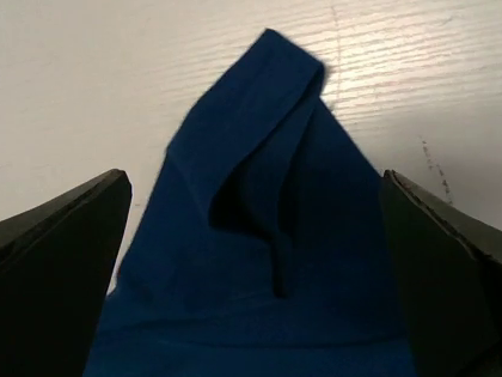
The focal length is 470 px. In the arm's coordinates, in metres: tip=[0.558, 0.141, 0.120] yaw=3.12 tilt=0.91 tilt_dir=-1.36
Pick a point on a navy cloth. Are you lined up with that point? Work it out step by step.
Navy cloth: at (253, 301)
Going straight down, the gripper lands at: (312, 163)
Gap right in the picture ~ -0.030 m
Gap up in the picture ~ -0.074 m
Picture right, in the arm's axes = (cos(yaw), sin(yaw)) = (cos(3.12), sin(3.12)) = (-1.000, 0.022)
Picture up, in the arm's axes = (-sin(yaw), cos(yaw)) = (-0.022, -1.000)
Move = gap right * picture right + gap up * picture up = -0.030 * (-1.000, 0.022) + (-0.074) * (-0.022, -1.000) = (0.032, 0.073) m
Target = tip + move = (0.558, 0.141) + (0.032, 0.073) = (0.590, 0.214) m
Length of the move = sqrt(0.032**2 + 0.073**2) = 0.080 m
Lined up (within 0.02 m)? 0.080 >= 0.02, so no
